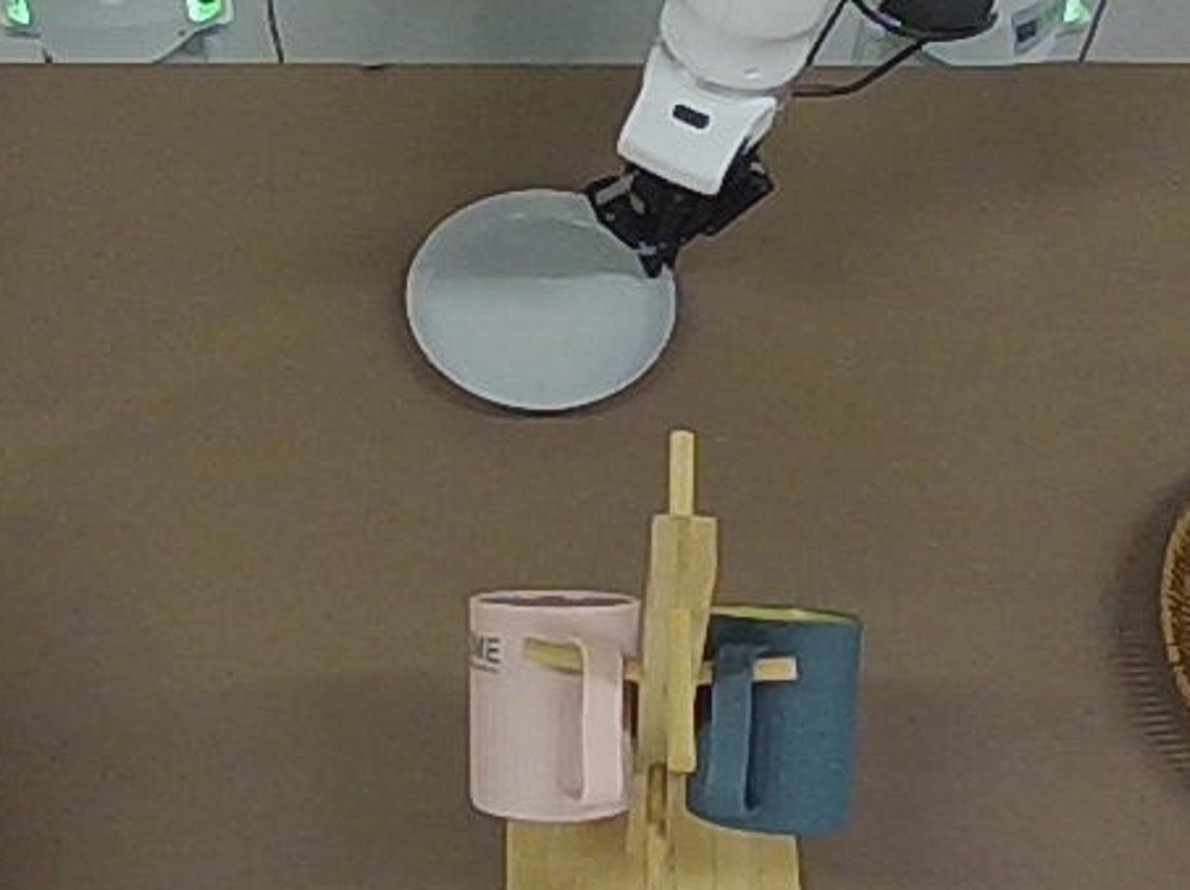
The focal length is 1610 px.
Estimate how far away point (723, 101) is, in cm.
92.9
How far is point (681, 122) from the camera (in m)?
0.93
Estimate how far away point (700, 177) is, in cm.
92.0
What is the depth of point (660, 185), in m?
1.03
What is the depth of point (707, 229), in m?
1.09
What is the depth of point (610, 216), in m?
1.04
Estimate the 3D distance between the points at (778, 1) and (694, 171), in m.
0.11
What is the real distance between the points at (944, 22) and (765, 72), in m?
0.11
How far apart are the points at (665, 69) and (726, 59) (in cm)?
4.3
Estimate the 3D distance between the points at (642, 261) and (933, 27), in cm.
27.3
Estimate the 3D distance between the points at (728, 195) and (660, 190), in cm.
6.9
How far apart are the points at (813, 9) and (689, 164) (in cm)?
11.0
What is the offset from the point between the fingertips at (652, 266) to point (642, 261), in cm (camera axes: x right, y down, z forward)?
-0.8, -0.2, -2.2
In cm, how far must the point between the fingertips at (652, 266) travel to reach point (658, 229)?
6.8
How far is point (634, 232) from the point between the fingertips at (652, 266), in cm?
7.2
